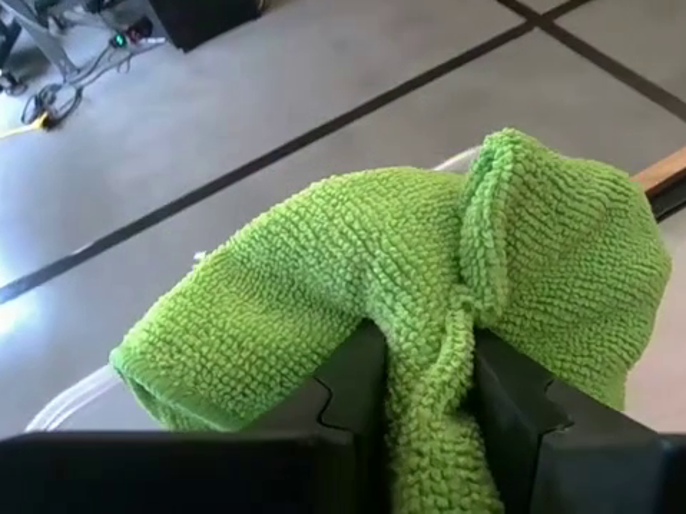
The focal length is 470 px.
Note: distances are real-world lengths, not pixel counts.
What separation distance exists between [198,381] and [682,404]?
286 millimetres

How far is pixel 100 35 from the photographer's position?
9.279ft

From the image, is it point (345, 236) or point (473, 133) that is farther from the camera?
point (473, 133)

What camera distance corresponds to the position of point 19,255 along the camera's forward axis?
1949 millimetres

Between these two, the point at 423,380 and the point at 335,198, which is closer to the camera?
the point at 423,380

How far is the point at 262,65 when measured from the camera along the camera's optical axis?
2255mm

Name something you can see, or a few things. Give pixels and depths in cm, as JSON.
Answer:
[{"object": "green towel", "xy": [420, 299], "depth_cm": 9.3}]

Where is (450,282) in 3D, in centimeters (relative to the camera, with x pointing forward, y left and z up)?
(9.7, -2.3, -0.5)

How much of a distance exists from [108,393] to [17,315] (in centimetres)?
190.9

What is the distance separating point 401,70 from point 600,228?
6.711 feet

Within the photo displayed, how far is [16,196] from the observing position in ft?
7.124

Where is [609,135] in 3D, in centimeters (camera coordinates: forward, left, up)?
(150.9, -90.9, 41.6)

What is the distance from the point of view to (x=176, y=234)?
5.798ft

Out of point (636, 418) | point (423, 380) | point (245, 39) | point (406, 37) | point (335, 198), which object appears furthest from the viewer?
point (245, 39)

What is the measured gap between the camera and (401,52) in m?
2.056

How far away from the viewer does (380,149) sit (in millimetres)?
1741

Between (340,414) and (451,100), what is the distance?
1.899 m

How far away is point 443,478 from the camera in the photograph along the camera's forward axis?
0.249 feet
